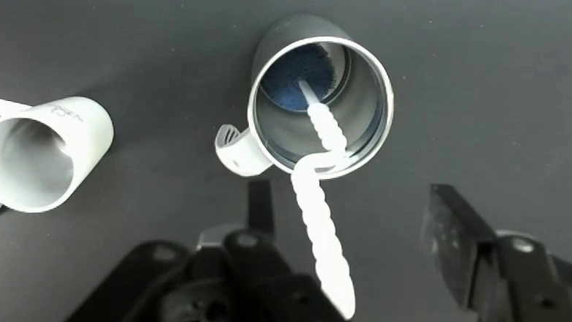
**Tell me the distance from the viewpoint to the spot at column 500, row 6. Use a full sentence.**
The range from the camera to the spot at column 500, row 6 is 52.2 centimetres.

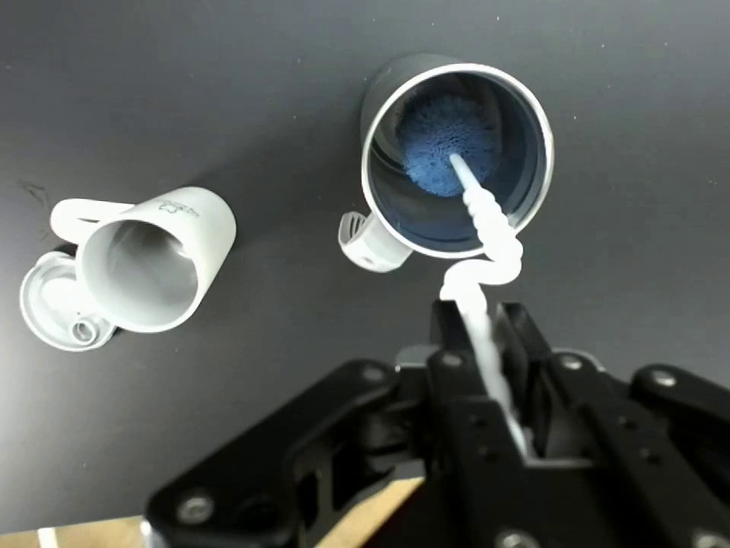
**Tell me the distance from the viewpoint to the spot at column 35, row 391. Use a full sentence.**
The range from the camera to the spot at column 35, row 391 is 56.3 centimetres.

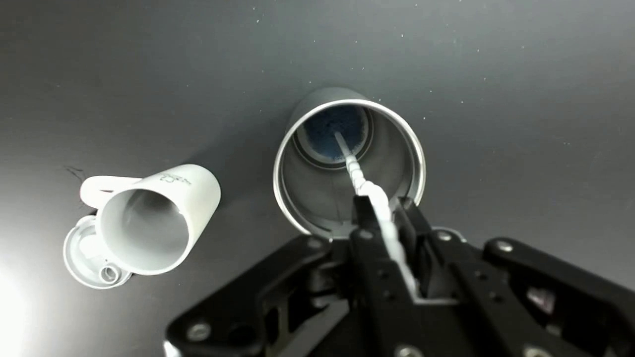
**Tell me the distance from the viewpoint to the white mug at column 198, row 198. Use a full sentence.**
The range from the camera to the white mug at column 198, row 198 is 35.7 centimetres.

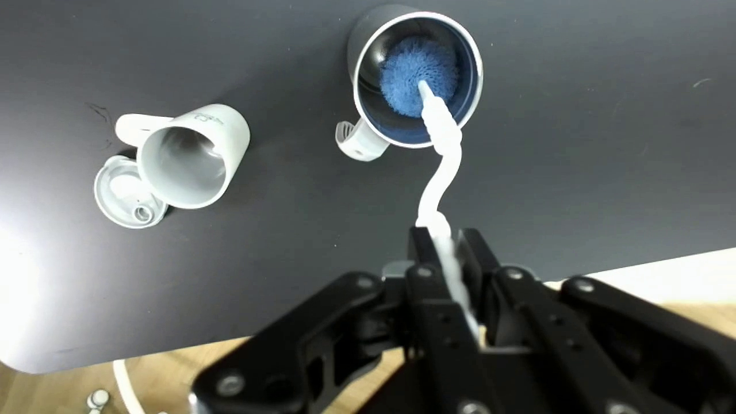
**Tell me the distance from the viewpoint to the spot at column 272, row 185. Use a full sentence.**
The range from the camera to the spot at column 272, row 185 is 54.3 centimetres.

